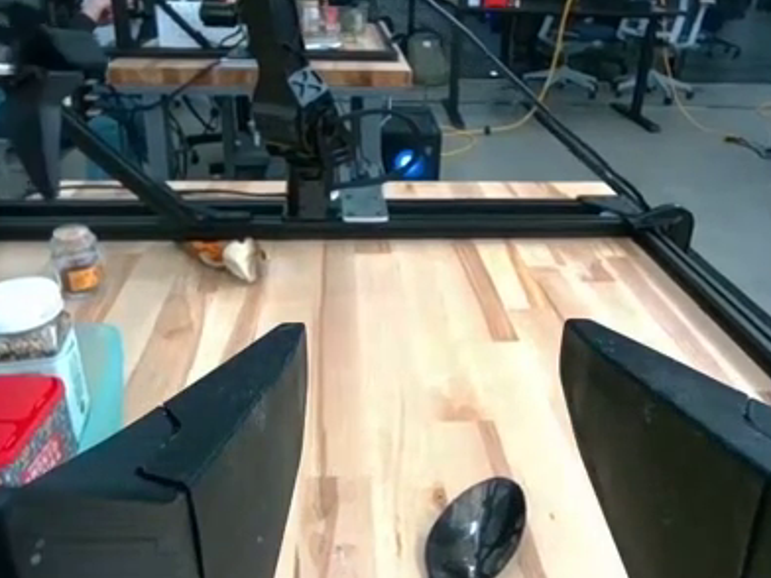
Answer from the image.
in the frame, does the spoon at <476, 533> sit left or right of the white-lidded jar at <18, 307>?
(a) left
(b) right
b
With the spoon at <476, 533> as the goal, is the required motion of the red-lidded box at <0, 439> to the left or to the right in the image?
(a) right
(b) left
a
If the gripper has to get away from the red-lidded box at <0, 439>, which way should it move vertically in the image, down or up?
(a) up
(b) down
a
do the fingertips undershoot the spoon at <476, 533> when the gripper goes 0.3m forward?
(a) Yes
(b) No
b
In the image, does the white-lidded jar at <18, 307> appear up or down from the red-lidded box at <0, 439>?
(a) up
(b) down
a
